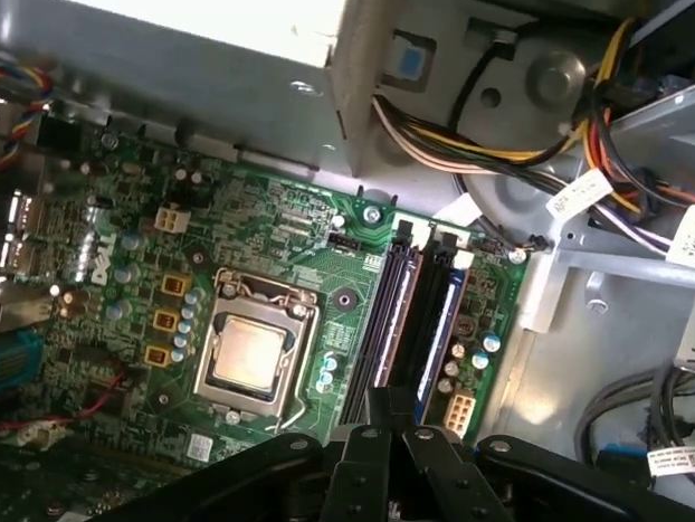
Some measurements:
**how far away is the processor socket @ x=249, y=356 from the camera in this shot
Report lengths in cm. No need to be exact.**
21 cm

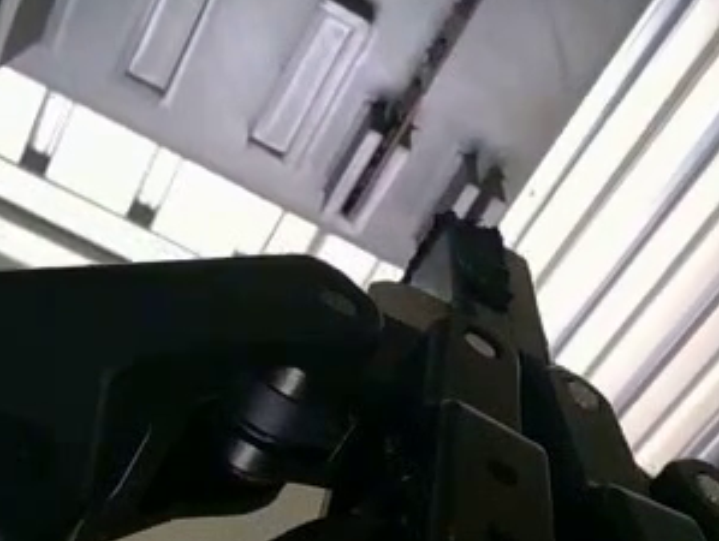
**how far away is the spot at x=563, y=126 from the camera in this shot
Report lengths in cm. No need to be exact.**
32 cm

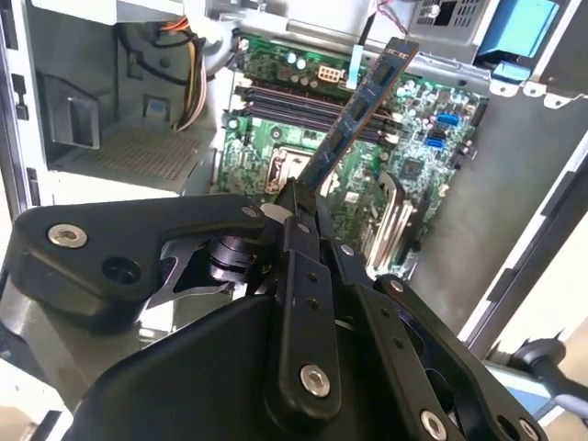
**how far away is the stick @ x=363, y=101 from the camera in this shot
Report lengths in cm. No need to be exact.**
15 cm

